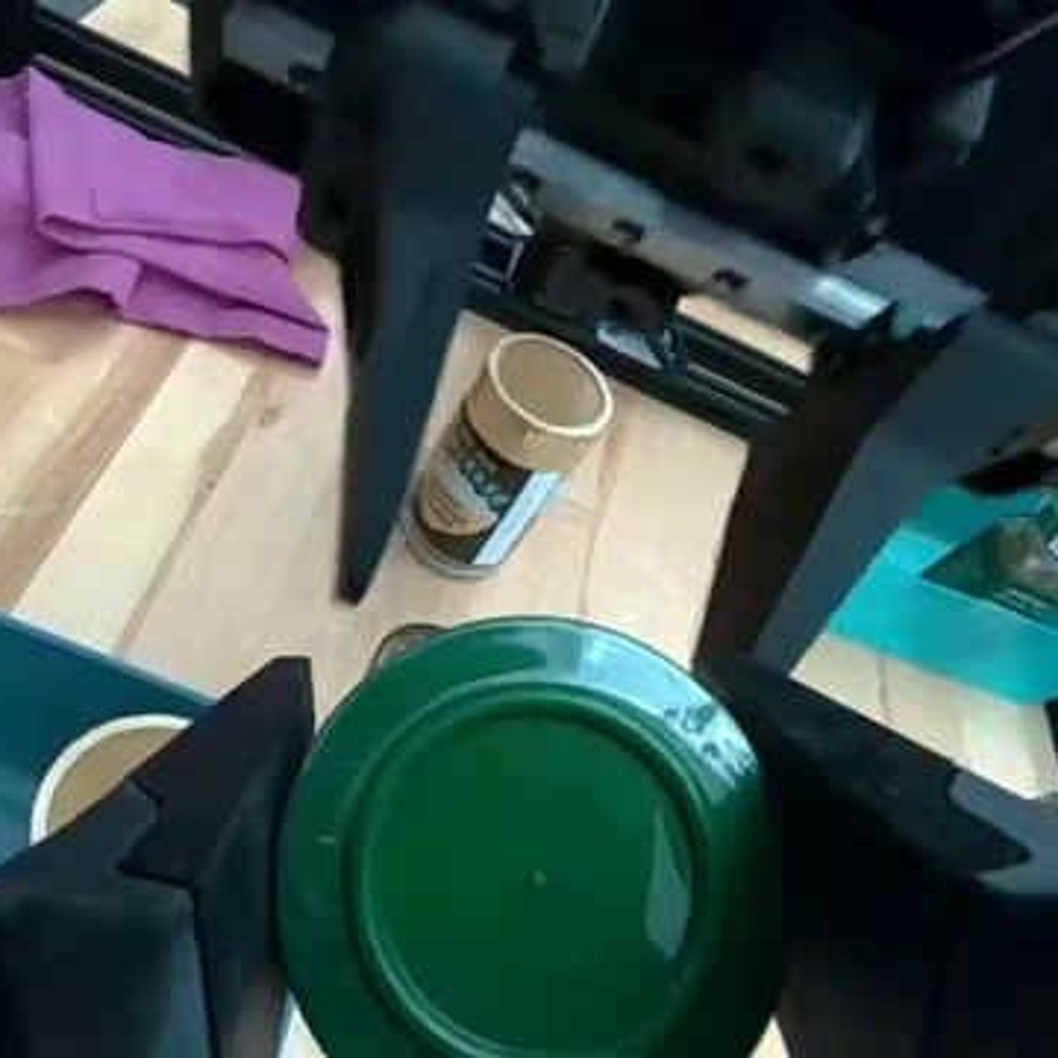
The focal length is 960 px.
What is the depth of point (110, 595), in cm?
39.5
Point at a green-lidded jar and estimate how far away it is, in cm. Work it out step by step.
Pixel: (1030, 559)
Edge pixels: (1004, 521), (1054, 608)
Size in the image = sqrt((1054 - 1004)^2 + (608 - 521)^2) = 100 px
Real size: about 5.2 cm
Distance from the camera = focal length * real size / size in the image = 960 * 5.2 / 100 = 49.9 cm
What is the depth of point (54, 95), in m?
0.53
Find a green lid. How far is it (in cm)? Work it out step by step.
Pixel: (527, 909)
Edge pixels: (283, 840), (764, 836)
Size in the image = sqrt((764 - 283)^2 + (840 - 836)^2) = 481 px
Real size: about 4.2 cm
Distance from the camera = focal length * real size / size in the image = 960 * 4.2 / 481 = 8.4 cm
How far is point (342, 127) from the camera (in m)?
0.15
